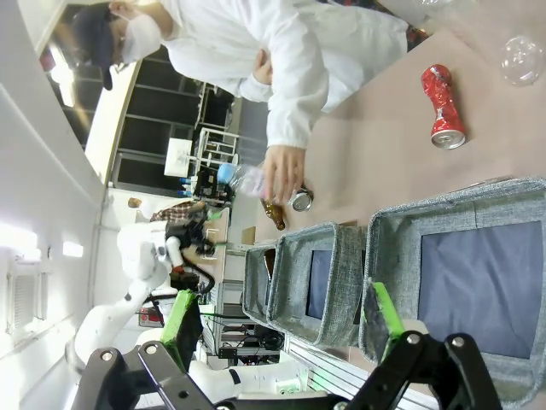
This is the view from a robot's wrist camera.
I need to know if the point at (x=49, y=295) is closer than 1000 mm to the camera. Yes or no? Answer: No
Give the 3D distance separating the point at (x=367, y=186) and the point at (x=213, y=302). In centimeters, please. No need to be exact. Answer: About 199 cm
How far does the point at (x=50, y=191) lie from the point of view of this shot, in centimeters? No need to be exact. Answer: About 276 cm
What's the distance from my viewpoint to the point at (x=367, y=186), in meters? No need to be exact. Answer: About 0.61 m
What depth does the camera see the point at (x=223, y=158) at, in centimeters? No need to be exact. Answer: About 474 cm
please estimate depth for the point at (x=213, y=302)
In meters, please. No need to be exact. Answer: About 2.33 m
